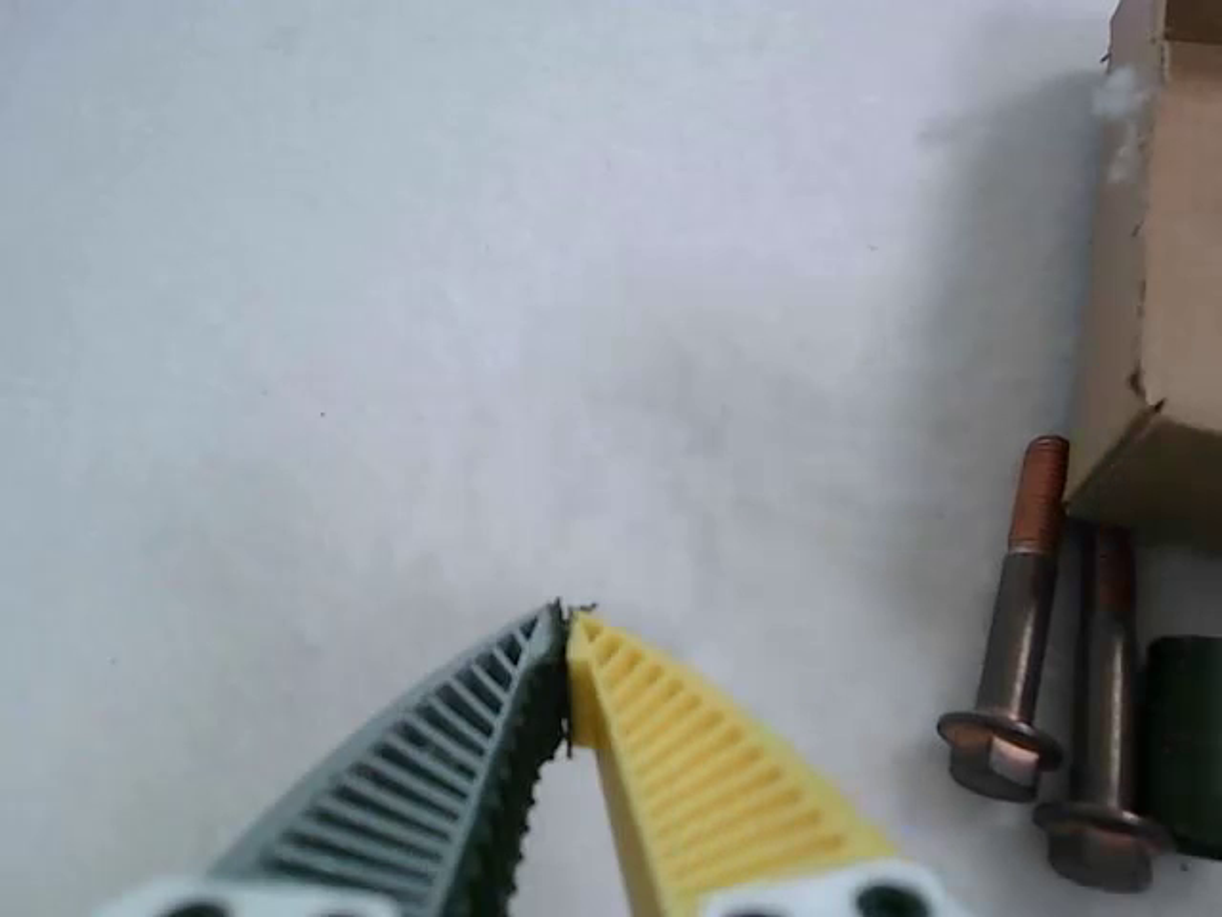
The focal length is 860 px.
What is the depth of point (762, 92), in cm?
24.8
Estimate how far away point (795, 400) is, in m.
0.20
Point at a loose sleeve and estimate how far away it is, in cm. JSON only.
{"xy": [1188, 746], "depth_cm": 14.1}
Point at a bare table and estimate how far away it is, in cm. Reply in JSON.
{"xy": [384, 287], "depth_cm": 23.5}
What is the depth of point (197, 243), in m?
0.25
